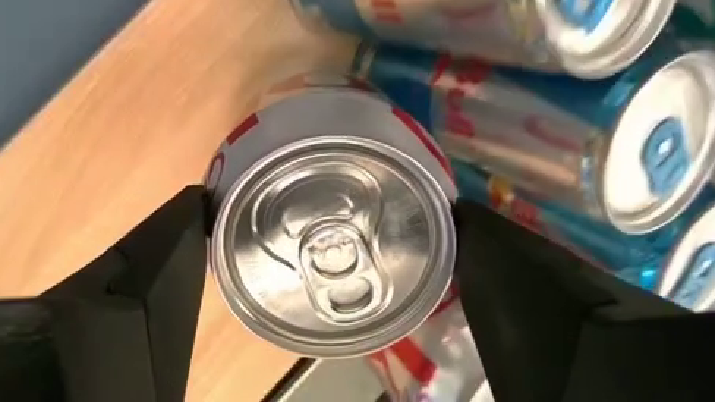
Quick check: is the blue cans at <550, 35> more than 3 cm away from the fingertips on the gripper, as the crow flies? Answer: Yes.
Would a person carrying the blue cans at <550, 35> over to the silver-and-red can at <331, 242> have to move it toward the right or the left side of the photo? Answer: Left.
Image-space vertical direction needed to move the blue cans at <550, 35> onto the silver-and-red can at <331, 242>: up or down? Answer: Down.
